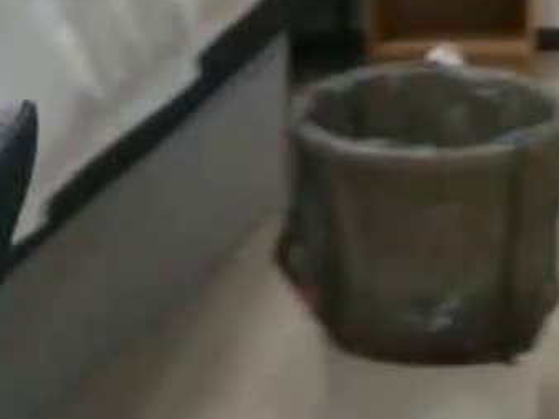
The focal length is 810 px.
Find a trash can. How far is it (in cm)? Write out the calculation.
Pixel: (419, 247)
Endpoints: (293, 281), (558, 298)
Apparent span = sqrt((558 - 293)^2 + (298 - 281)^2) = 266 px
Real span ≈ 21.2 cm
Depth = focal length * real span / apparent span = 810 * 21.2 / 266 = 64.6 cm
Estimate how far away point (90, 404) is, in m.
0.832
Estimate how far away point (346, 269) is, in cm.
61.9
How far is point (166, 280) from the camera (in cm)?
102.1
